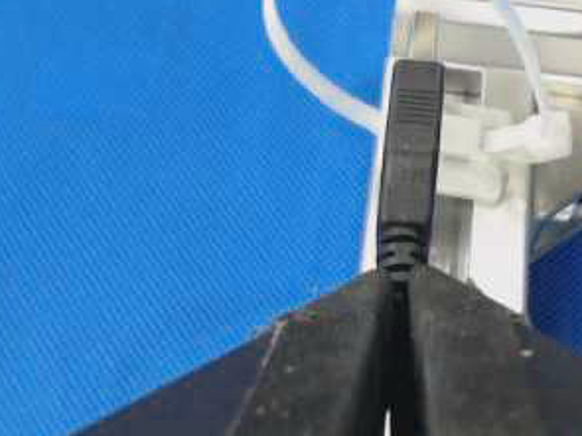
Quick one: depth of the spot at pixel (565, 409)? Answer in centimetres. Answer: 9.2 centimetres
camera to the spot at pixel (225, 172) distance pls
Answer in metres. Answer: 0.265 metres
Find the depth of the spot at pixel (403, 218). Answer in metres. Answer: 0.160 metres
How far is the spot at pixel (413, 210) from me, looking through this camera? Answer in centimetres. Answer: 16.0 centimetres
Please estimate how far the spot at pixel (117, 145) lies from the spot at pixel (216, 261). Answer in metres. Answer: 0.035 metres
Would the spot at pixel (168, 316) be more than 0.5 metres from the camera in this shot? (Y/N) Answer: N
